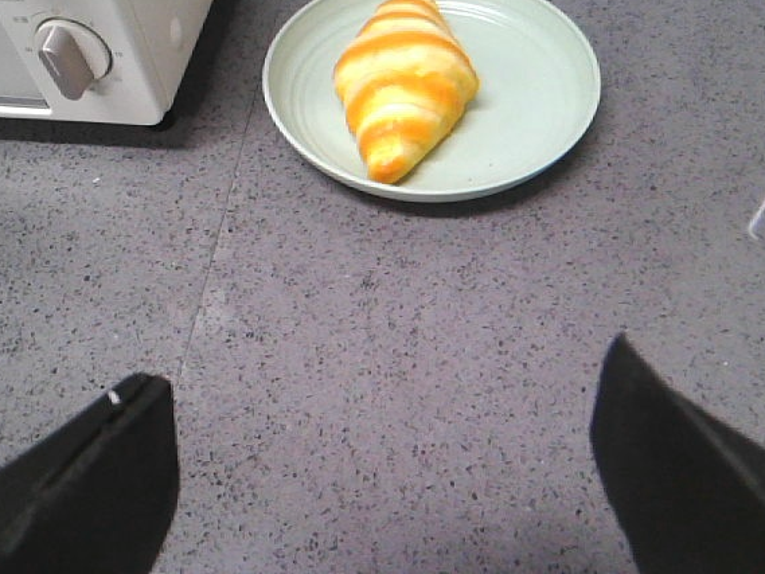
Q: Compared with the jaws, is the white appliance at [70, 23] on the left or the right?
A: Left, as far as I can tell.
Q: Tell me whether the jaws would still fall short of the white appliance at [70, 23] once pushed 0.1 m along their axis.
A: Yes.
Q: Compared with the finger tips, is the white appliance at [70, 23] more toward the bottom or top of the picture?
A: The white appliance at [70, 23] is closer to the top edge than the finger tips.
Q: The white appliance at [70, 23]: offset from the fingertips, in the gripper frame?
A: The gripper should go 0.145 m to the left, 0.054 m up and 0.232 m forward.
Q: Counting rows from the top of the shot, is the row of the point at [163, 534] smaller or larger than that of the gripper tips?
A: The row number is larger for the point at [163, 534].
